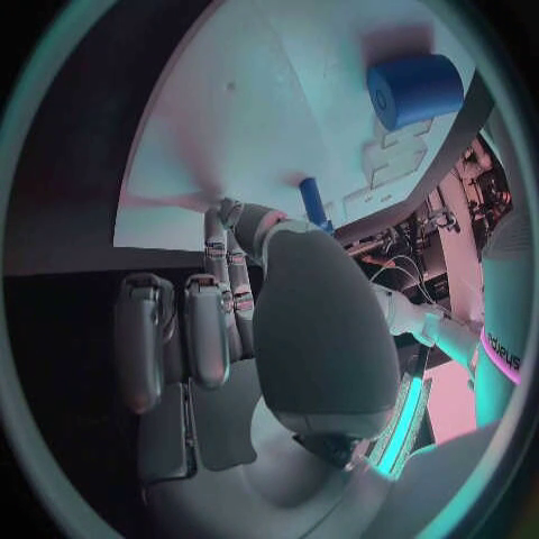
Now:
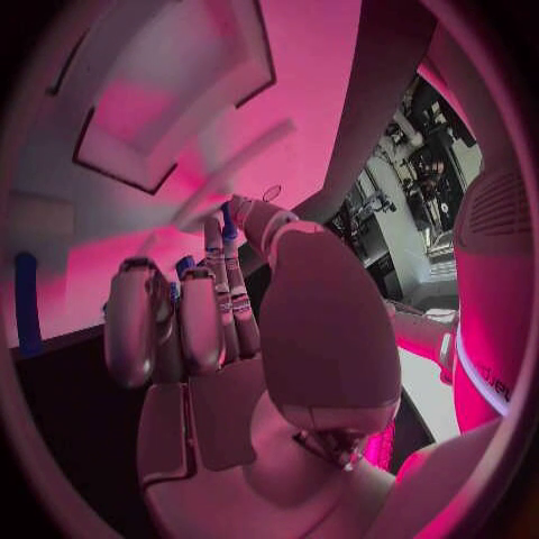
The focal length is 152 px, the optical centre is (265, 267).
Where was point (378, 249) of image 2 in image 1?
[438, 267]
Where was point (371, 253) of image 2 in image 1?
[430, 268]
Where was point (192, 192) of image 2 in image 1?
[364, 188]
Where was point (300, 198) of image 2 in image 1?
[393, 203]
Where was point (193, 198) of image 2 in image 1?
[362, 191]
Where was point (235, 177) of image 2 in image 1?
[380, 188]
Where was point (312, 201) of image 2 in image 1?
[397, 206]
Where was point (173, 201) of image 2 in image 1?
[356, 189]
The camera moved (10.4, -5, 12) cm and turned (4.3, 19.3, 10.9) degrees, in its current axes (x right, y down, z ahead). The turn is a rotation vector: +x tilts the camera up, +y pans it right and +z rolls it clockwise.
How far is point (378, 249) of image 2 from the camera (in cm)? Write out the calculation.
In image 1: (438, 267)
Lens distortion: too large to triangulate
Depth by eye ~ 132.7 cm
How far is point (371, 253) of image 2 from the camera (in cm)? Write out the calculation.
In image 1: (430, 268)
Lens distortion: too large to triangulate
Depth by eye ~ 132.7 cm
